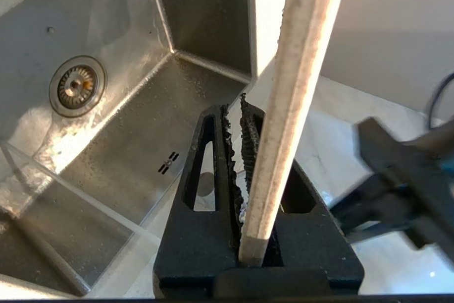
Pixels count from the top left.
Q1. Can you estimate how wide the drain at pixel [76, 85] actually is in centimetres? Just the number.
A1. 11.3

